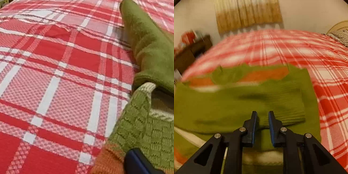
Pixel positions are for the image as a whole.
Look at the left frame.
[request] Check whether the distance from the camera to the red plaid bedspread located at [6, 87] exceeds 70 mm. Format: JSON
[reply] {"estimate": true}
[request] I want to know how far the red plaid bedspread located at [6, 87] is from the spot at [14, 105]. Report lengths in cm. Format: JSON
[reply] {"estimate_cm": 2.2}
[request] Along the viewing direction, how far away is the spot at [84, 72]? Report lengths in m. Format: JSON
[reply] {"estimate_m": 0.170}
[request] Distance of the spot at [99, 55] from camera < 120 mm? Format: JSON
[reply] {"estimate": false}
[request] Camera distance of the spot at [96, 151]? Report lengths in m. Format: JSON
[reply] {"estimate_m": 0.113}
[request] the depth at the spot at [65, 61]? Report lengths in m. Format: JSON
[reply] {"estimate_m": 0.178}
